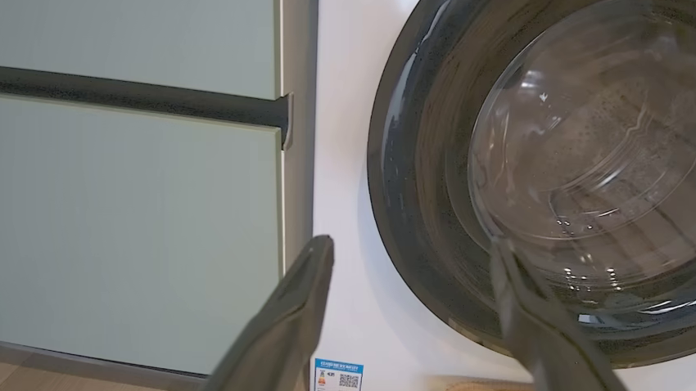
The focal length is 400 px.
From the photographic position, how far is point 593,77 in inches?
13.38

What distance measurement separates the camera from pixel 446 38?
12.41 inches

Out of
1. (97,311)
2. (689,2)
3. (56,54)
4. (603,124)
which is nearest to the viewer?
(689,2)

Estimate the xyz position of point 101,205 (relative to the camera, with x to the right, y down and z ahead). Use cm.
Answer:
(-27.2, 1.1, 49.2)

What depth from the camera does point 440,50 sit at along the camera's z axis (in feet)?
1.05

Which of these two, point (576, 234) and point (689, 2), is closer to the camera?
point (689, 2)

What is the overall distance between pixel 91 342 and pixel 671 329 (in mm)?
751

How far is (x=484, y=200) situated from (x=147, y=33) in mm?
356

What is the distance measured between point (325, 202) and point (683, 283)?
1.292 ft

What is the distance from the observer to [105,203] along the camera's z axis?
48.9cm

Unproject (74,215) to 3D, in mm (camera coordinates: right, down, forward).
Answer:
(-310, 23, 507)

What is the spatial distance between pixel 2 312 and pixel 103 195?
30.3cm

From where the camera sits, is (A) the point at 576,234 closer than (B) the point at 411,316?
Yes

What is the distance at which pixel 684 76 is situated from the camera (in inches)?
12.53

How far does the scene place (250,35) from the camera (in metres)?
0.37

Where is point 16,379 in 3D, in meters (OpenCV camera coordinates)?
(-0.546, 0.306, 0.732)

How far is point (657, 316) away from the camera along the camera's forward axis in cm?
39.3

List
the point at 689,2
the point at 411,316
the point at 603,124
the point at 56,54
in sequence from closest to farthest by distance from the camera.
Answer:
1. the point at 689,2
2. the point at 603,124
3. the point at 56,54
4. the point at 411,316

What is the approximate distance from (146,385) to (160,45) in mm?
582

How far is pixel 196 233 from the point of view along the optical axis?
48.7 centimetres

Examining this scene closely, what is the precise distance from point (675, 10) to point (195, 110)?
1.459ft

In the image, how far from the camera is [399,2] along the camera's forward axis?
0.33 meters

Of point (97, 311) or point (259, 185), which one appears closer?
point (259, 185)
